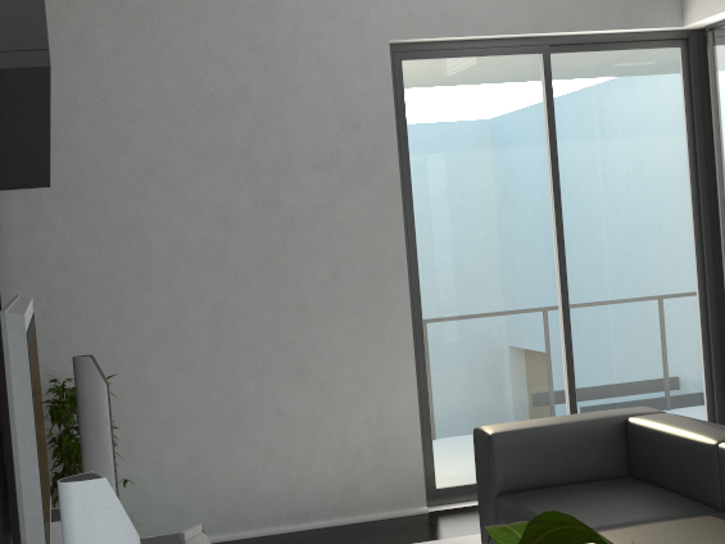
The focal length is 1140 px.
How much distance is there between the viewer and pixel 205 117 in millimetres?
6193

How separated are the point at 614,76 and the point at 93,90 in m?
3.12

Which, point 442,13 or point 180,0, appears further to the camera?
point 442,13

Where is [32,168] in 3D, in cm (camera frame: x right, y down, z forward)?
(-129, -40, 439)

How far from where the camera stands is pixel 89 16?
6.02 m

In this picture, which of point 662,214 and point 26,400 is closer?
point 26,400

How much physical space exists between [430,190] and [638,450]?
2063 millimetres

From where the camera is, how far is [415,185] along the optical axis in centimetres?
663

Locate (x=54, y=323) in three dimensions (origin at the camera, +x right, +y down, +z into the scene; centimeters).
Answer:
(-164, 28, 599)

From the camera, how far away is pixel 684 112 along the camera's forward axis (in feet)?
23.3

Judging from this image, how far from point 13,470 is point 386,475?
379 cm

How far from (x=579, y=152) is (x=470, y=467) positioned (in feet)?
6.56

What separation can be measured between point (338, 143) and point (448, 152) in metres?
0.70

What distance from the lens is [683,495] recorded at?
4962 millimetres

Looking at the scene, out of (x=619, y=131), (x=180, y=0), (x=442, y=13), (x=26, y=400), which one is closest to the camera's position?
(x=26, y=400)

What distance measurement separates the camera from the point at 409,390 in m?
6.52

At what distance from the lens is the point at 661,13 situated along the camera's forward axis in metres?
6.92

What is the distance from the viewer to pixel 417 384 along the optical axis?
6640 millimetres

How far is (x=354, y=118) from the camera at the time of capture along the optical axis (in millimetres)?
6419

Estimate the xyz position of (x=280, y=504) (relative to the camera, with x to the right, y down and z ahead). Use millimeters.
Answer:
(-459, 1299, 6325)

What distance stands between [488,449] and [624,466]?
678 millimetres

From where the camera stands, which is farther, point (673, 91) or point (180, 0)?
point (673, 91)

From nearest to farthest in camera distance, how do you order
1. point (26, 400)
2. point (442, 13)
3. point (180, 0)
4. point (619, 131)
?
point (26, 400) → point (180, 0) → point (442, 13) → point (619, 131)
